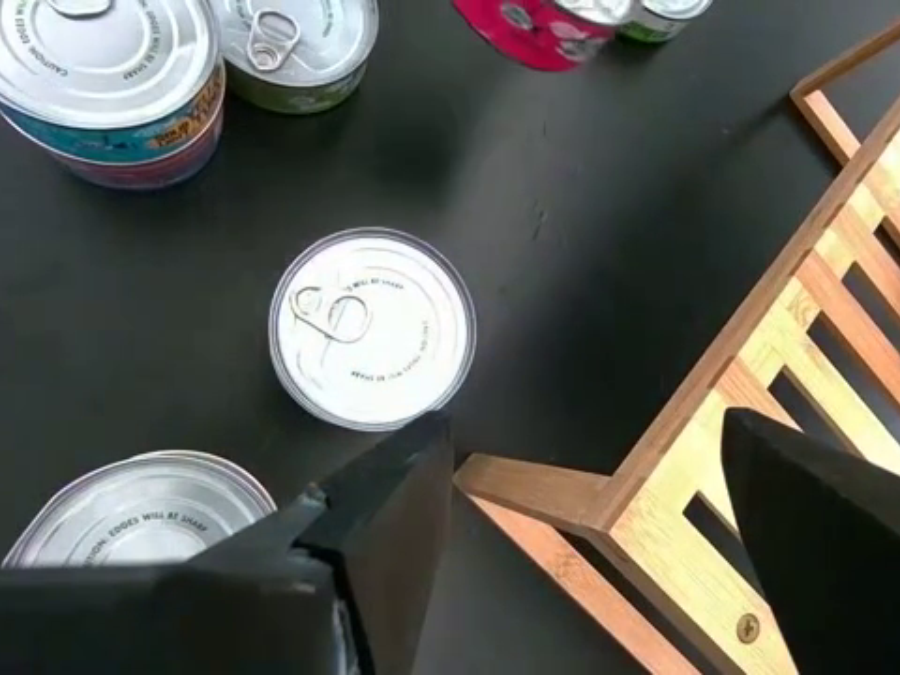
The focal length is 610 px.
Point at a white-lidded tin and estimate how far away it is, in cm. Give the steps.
Location: (372, 308)
Edges: (269, 330), (475, 330)
Size in the image = 475 - 269 = 206 px
Physical size ≈ 8.6 cm
Depth = focal length · physical size / size in the image = 610 · 8.6 / 206 = 25.5 cm
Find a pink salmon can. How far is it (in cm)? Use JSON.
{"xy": [548, 34], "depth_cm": 23.1}
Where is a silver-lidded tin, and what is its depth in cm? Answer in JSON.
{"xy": [169, 499], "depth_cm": 21.1}
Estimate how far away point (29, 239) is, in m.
0.27
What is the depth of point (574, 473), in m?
0.22
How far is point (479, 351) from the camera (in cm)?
34.0
